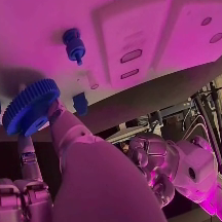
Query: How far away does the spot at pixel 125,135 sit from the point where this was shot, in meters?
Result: Seen from the camera, the spot at pixel 125,135 lies at a depth of 1.680 meters.
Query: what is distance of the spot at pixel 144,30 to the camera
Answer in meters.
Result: Along the camera's viewing axis, the spot at pixel 144,30 is 0.130 meters out.
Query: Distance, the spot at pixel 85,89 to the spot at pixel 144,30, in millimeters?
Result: Measured in 3D, the distance from the spot at pixel 85,89 to the spot at pixel 144,30 is 103 millimeters.
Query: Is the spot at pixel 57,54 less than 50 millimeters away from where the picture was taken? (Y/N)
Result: N
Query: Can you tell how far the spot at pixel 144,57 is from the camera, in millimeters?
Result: In camera coordinates, the spot at pixel 144,57 has a depth of 172 millimeters.
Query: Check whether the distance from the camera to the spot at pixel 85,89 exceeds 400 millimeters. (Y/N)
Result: N
